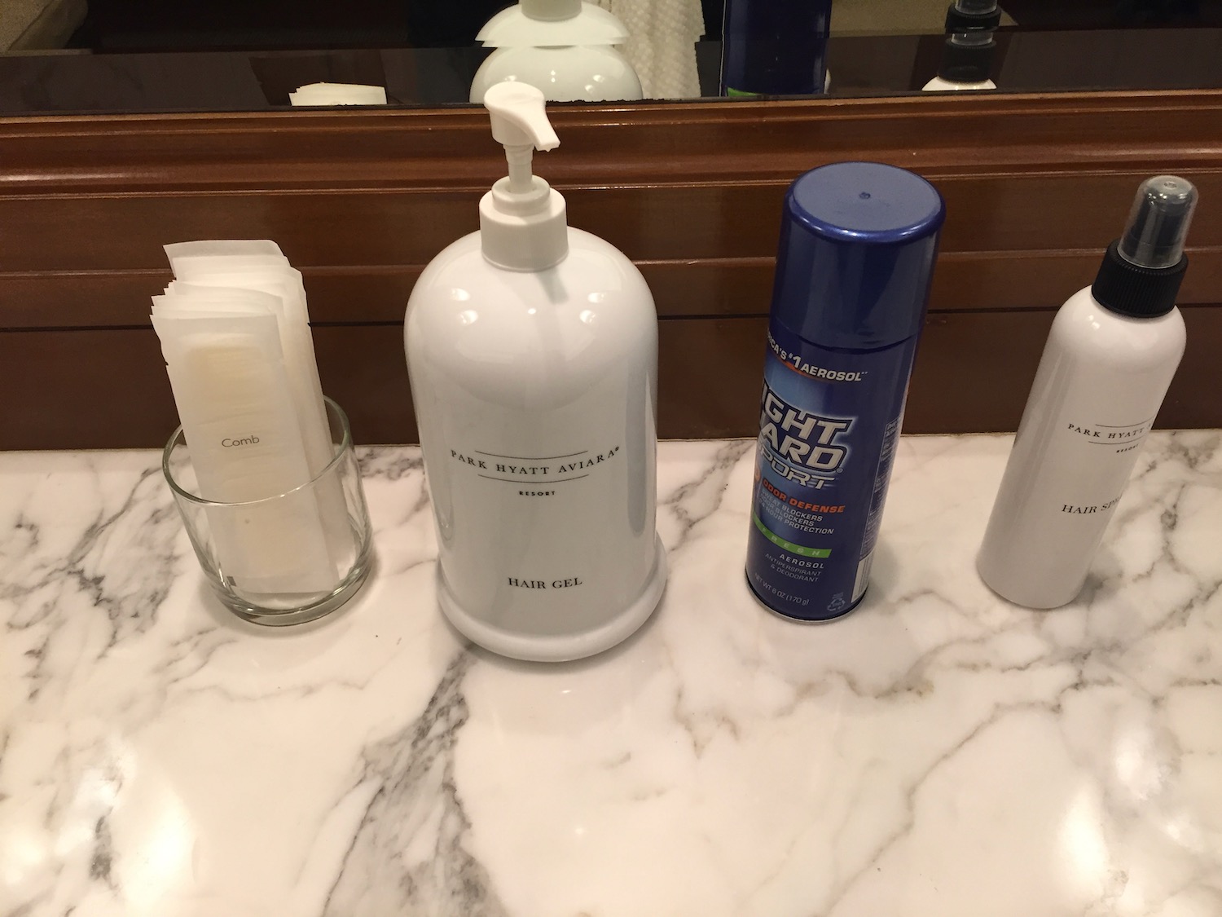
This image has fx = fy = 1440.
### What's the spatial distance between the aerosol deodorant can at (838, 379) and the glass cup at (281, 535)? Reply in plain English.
It's about 24.0 cm.

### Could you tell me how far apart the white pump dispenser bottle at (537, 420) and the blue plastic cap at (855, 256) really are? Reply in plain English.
It comes to 12.5 cm.

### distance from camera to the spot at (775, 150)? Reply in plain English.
Looks like 62.2 cm.

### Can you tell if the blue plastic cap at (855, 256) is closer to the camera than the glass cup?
yep

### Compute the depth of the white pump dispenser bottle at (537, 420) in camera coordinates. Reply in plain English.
Depth: 51.1 cm.

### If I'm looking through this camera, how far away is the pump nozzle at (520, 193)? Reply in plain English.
Around 49.9 cm.

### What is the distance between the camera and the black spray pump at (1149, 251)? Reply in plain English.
Roughly 52.0 cm.

